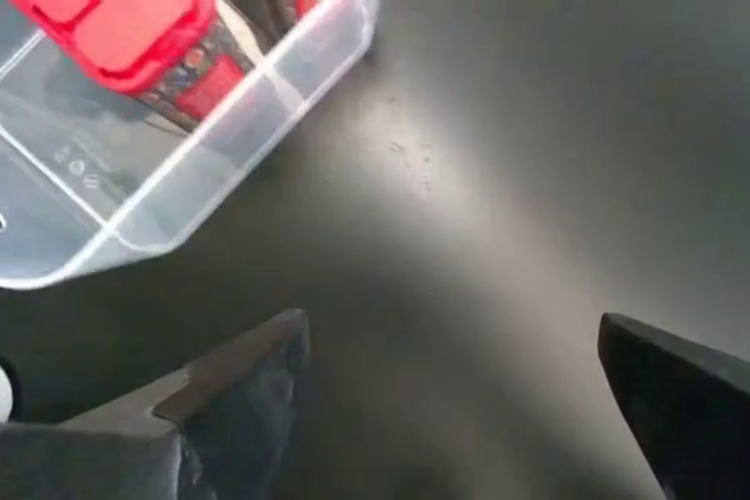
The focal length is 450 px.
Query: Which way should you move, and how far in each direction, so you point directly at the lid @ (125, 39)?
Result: Left: 10.2 cm and up: 6.9 cm
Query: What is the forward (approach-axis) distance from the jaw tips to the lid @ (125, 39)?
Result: 6.1 cm
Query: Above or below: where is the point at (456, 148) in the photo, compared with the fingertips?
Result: Above
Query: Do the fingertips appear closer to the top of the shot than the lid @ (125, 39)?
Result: No
